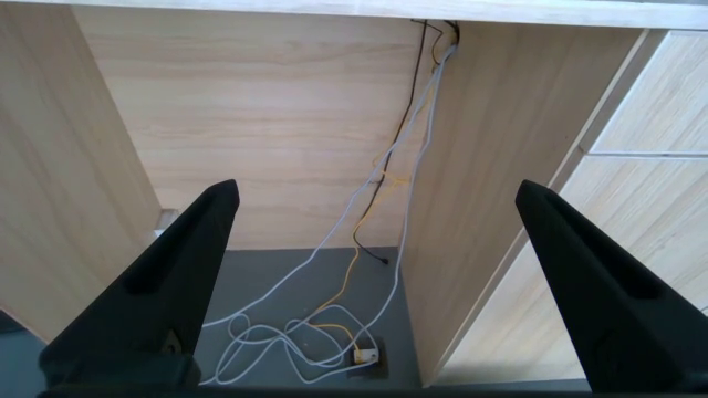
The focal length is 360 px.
sensor-to-surface at (430, 227) distance - 0.929 m
estimated depth of the surface at (328, 122) - 0.932 m
depth reading for the surface at (283, 227) - 1.207 m
which farther the surface at (355, 182) vs the surface at (74, 297) - the surface at (355, 182)
camera range to the surface at (385, 167) - 1.044 m
distance camera to the surface at (386, 307) - 1.155 m
